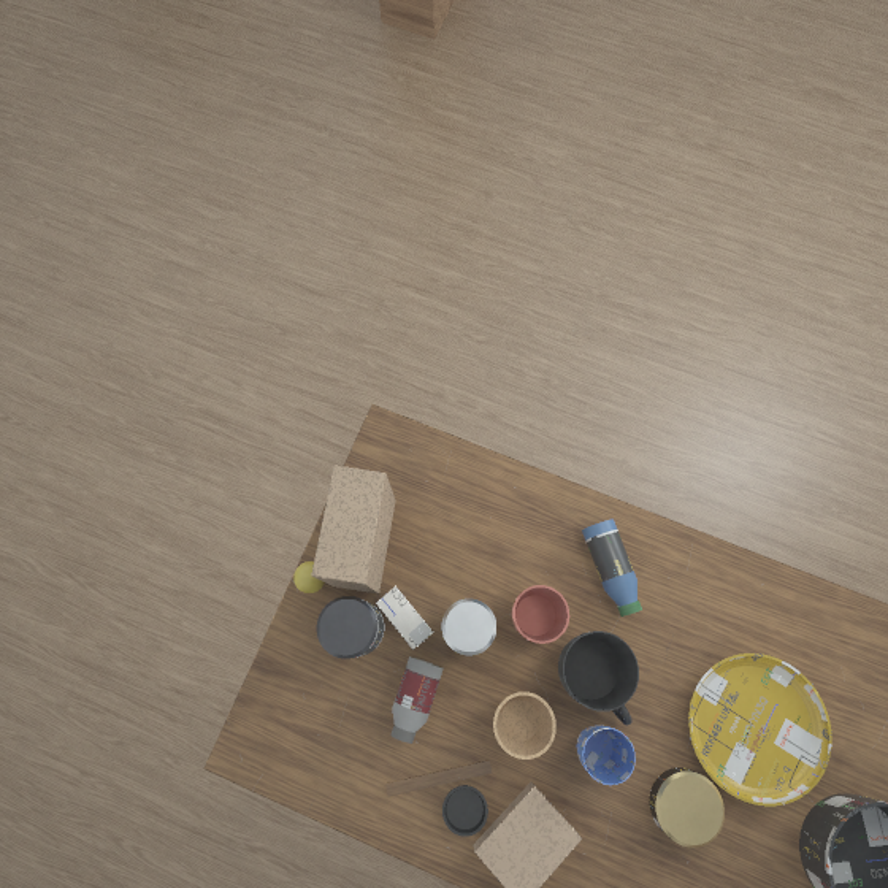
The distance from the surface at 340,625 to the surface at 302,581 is 11.1 centimetres.
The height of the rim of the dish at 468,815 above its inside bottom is 1.0 centimetres.
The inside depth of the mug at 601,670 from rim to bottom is 7.1 centimetres.
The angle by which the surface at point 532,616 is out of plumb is 90°.
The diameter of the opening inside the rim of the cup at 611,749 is 6.0 centimetres.
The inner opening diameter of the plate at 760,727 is 17.6 centimetres.
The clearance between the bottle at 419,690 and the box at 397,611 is 0.9 centimetres.
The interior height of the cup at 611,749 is 7.6 centimetres.
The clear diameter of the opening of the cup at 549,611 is 6.7 centimetres.
